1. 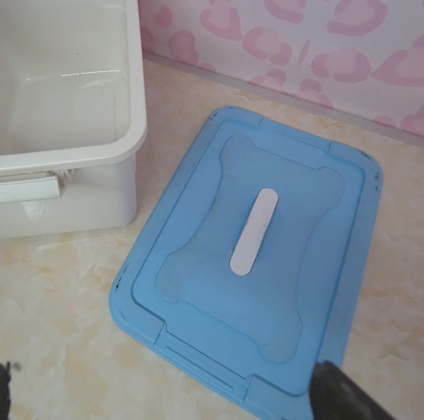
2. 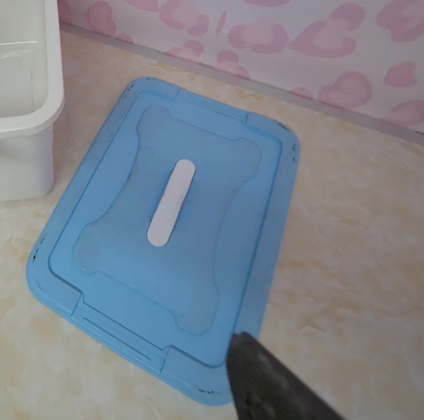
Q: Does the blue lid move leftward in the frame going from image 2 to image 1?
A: no
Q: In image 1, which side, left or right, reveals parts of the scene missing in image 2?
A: left
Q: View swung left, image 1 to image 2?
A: no
